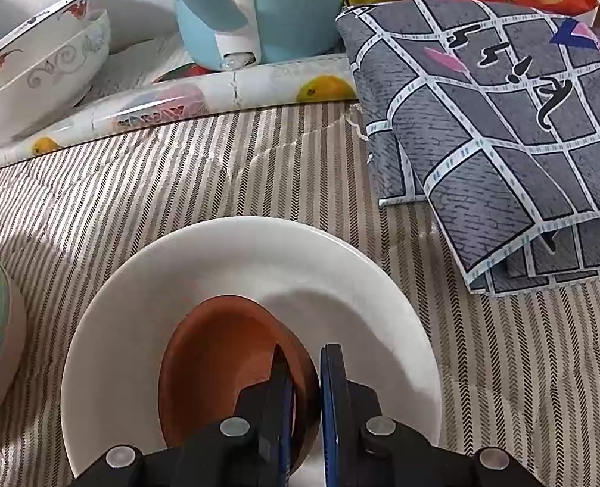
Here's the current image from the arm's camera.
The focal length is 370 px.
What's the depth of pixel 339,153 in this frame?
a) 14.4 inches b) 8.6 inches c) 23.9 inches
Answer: b)
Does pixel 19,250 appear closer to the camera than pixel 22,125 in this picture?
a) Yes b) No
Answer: a)
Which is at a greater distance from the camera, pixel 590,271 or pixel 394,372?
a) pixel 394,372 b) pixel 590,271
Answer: b)
